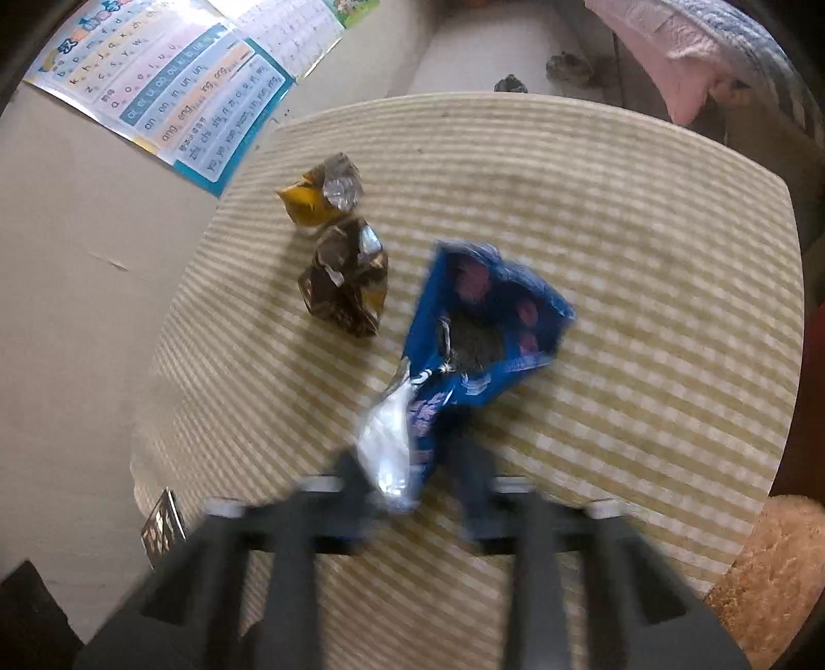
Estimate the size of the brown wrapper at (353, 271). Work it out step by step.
True span ≈ 5.0 cm
Endpoints: (329, 321), (374, 232)
Apparent span = √((374 − 329)² + (321 − 232)²) = 100 px
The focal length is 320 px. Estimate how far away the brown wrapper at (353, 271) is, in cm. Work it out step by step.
Distance from the camera = focal length × true span / apparent span = 320 × 5.0 / 100 = 16.0 cm
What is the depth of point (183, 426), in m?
0.237
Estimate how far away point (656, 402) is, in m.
0.099
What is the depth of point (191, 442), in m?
0.226
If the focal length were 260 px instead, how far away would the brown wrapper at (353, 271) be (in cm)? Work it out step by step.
Distance from the camera = focal length × true span / apparent span = 260 × 5.0 / 100 = 13.0 cm
